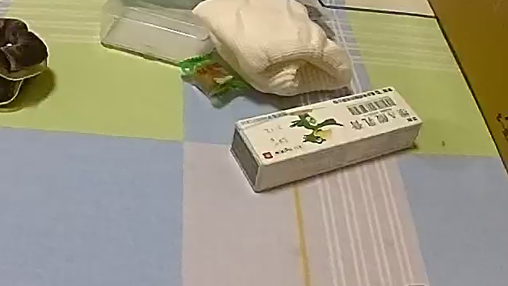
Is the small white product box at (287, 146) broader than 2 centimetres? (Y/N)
Y

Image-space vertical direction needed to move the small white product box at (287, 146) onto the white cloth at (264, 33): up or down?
up

